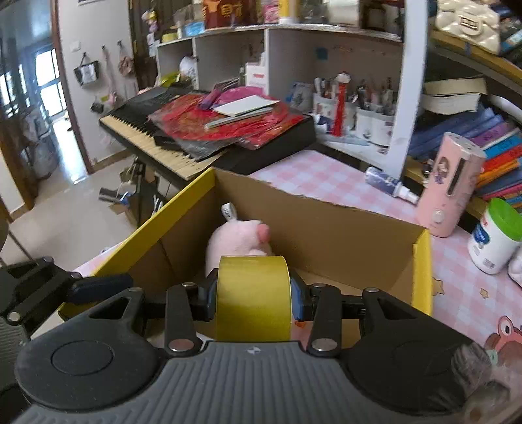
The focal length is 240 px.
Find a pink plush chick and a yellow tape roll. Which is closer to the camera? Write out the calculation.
Pink plush chick: at (236, 237), depth ≈ 23.9 cm
Yellow tape roll: at (253, 298), depth ≈ 10.9 cm
Depths: 10.9 < 23.9
Closer to the camera: yellow tape roll
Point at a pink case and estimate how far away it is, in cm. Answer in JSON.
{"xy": [443, 202], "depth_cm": 29.3}
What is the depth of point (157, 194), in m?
1.080
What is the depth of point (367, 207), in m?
0.387
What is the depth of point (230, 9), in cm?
54.2
